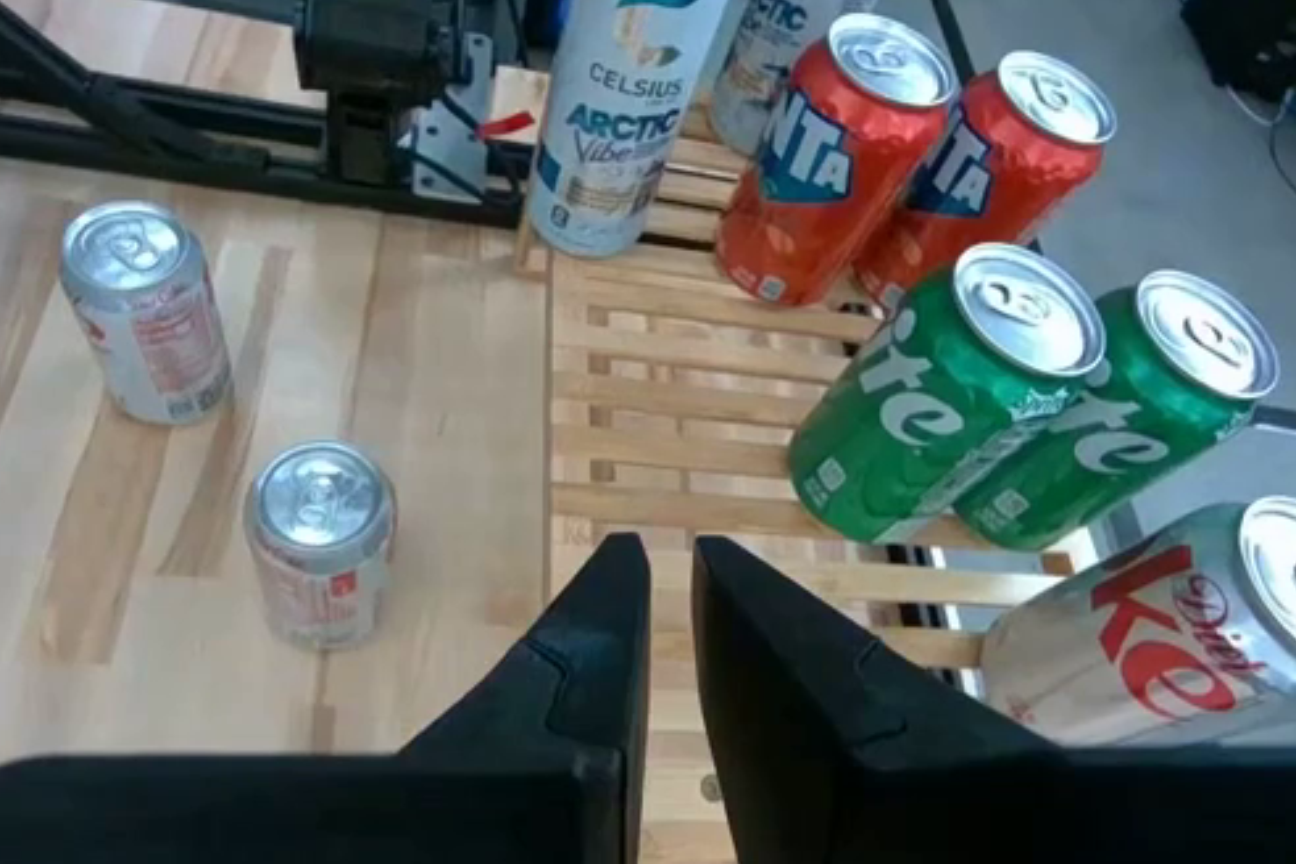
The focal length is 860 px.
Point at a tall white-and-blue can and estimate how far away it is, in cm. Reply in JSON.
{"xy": [644, 19], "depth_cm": 30.0}
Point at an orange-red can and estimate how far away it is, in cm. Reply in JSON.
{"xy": [1018, 154], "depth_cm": 34.2}
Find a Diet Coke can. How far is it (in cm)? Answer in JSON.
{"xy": [1228, 633], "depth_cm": 24.0}
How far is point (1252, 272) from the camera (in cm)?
232.7
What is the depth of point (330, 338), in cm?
54.6
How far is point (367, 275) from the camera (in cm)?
58.0
